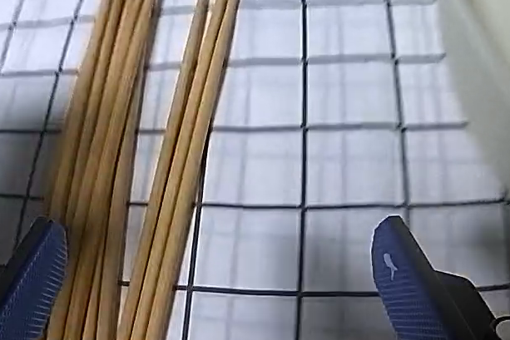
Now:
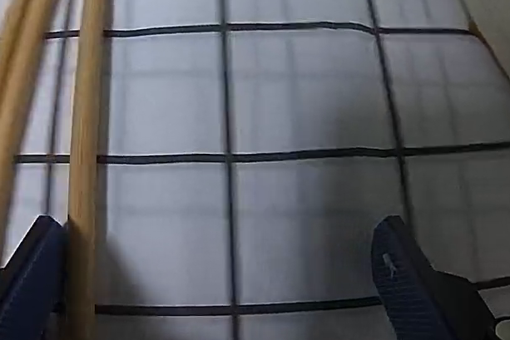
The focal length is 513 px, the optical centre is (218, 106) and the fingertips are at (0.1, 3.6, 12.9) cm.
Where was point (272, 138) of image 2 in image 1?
[329, 199]
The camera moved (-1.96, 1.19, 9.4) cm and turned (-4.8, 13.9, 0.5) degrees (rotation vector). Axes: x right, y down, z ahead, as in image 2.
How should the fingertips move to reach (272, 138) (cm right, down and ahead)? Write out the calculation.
Same point in image 1: (329, 199)
Lens distortion: small
Corrected for the turn = (329, 199) rotated by (4.8, -13.9, -0.5) degrees = (203, 153)
Shift in x = 203 − 272 = -69 px
Pixels from centre = 203 − 218 = -15 px
Depth = (focal length × move right − pixels from centre × move ahead) / shift = (513 × (-1.96) − (-15) × 9.4) / (-69) = (-1005.48 − (-141)) / (-69) = -864.48 / (-69) = 12.5 cm
Right of the camera = (x − centre x) × depth / focal length = (272 − 218) × 12.5 / 513 = 1.3 cm
Down from the camera = (y − centre y) × depth / focal length = (138 − 106) × 12.5 / 513 = 0.8 cm
Offset = (right, down, depth) − fingertips = (1.3, 0.8, 12.5) − (0.1, 3.6, 12.9) = (1.2, -2.8, -0.4) cm
Is that point where the fingertips would close? no
